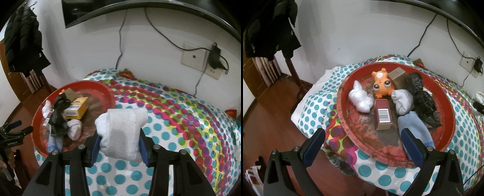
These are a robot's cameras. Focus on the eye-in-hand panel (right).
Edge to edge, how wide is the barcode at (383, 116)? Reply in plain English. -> I'd put it at 0.9 in.
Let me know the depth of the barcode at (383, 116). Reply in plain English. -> Close to 7.0 in.
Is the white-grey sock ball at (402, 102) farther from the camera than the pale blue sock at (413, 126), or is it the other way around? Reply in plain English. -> The white-grey sock ball.
